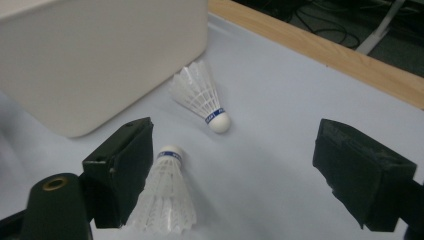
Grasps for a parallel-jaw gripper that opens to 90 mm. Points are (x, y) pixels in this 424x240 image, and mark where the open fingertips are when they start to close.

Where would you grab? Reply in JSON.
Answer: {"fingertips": [[185, 109], [216, 72]]}

